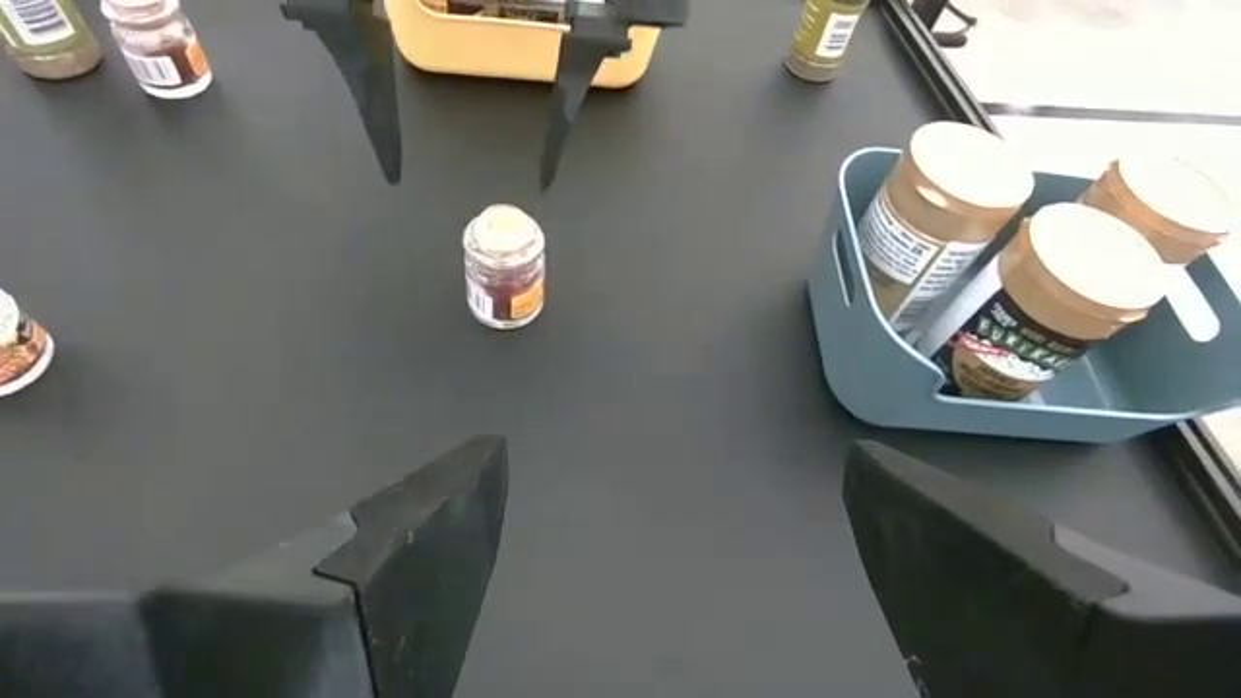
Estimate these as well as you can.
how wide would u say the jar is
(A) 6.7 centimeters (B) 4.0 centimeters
(B) 4.0 centimeters
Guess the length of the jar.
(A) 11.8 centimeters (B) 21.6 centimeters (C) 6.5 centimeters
(C) 6.5 centimeters
